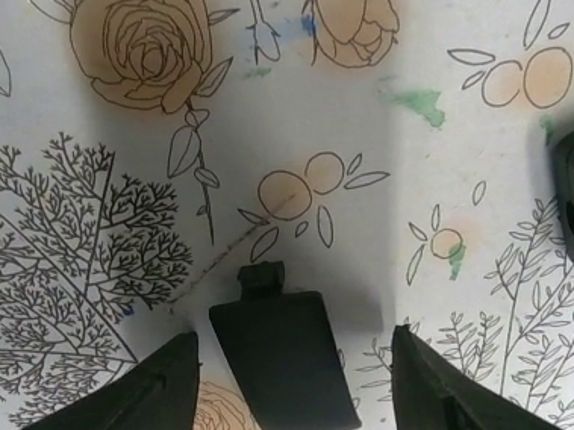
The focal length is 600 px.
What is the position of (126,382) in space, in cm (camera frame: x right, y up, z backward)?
(-2.9, -3.0, -10.5)

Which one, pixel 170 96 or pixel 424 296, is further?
pixel 424 296

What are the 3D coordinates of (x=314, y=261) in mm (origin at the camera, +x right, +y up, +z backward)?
(7, -11, -142)

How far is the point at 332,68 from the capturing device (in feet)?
0.395

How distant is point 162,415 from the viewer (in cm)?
10.4

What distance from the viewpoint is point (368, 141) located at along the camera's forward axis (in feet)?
0.422

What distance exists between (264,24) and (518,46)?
5.2 cm

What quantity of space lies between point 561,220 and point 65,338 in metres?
0.123

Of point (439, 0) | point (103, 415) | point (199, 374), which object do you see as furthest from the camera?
point (199, 374)

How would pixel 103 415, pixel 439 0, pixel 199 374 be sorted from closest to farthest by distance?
1. pixel 103 415
2. pixel 439 0
3. pixel 199 374

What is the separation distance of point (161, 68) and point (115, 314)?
0.198 feet

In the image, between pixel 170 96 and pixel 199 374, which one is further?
pixel 199 374

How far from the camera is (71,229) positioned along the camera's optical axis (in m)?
0.131

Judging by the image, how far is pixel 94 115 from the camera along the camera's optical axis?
120 millimetres

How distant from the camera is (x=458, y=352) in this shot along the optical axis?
161mm

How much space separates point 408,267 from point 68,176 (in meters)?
0.080

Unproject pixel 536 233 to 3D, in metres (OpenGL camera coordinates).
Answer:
(0.061, -0.005, -0.145)

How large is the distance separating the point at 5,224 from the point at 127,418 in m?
0.062

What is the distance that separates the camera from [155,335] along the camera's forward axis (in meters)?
0.147

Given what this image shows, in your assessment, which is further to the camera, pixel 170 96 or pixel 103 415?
pixel 170 96

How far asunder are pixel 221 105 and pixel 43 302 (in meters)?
0.064

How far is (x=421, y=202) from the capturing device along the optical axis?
0.449 feet

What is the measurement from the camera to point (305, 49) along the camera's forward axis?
118 millimetres
